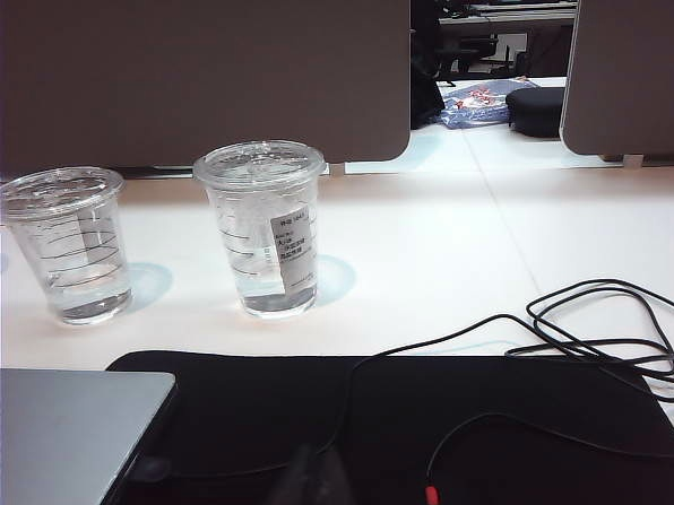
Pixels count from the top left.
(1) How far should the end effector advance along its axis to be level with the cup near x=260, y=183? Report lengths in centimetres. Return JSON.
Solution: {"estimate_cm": 27.0}
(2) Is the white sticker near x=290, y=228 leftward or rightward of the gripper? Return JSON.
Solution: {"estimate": "left"}
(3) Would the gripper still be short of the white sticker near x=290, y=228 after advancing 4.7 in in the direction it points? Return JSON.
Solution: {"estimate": true}
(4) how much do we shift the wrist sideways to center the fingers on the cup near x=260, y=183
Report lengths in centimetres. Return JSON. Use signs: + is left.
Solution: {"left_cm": 7.1}
